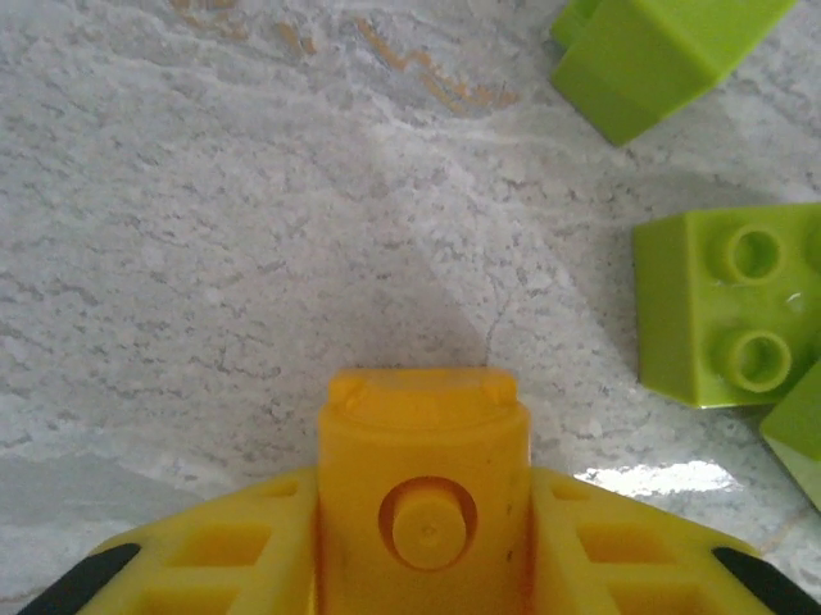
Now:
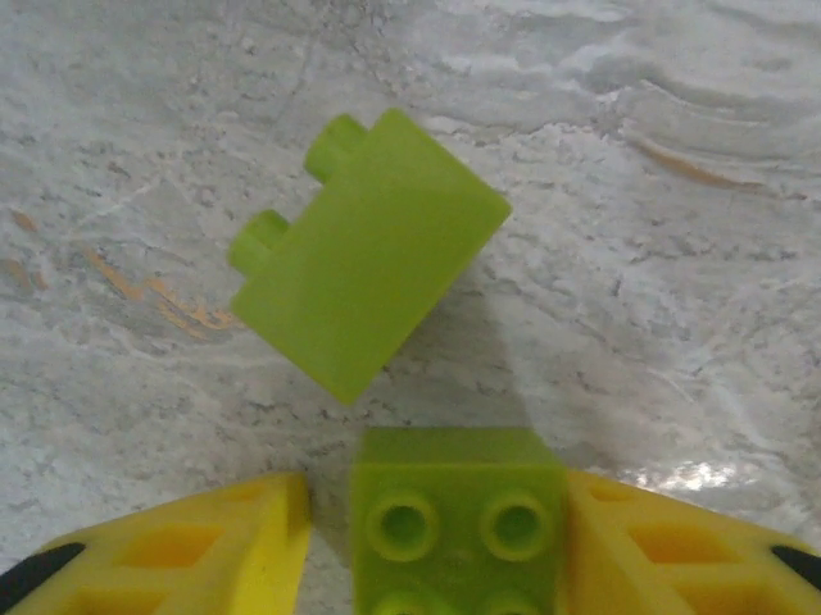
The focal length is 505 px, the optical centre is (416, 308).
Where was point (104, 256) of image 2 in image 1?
[374, 27]
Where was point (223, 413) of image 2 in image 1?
[476, 187]
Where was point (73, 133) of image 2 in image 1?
out of view
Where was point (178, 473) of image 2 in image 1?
[427, 244]
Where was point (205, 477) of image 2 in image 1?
[453, 249]
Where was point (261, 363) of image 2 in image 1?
[516, 141]
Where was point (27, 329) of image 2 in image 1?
[292, 92]
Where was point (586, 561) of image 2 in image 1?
on the gripper
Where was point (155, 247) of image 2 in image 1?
[424, 22]
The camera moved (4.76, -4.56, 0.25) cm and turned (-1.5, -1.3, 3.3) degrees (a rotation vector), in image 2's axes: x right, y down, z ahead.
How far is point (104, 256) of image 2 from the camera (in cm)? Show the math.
Same point in image 1: (374, 27)
Lens distortion: small
Corrected for the turn = (374, 27) rotated by (1.5, 1.3, -3.3) degrees = (368, 13)
Parallax in x = 368 − 104 = 264 px
Pixels from centre = 368 − 416 = -48 px
Depth = (focal length × move right − pixels from centre × move ahead) ÷ parallax = (505 × 4.76 − (-48) × 0.25) ÷ 264 = (2403.8 − (-12)) ÷ 264 = 2415.8 ÷ 264 = 9.2 cm
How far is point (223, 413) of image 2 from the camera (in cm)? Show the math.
Same point in image 1: (476, 187)
Lens distortion: small
Corrected for the turn = (476, 187) rotated by (1.5, 1.3, -3.3) degrees = (481, 169)
Parallax in x = 481 − 223 = 258 px
Pixels from centre = 481 − 416 = 65 px
Depth = (focal length × move right − pixels from centre × move ahead) ÷ parallax = (505 × 4.76 − 65 × 0.25) ÷ 258 = (2403.8 − 16.25) ÷ 258 = 2387.55 ÷ 258 = 9.3 cm
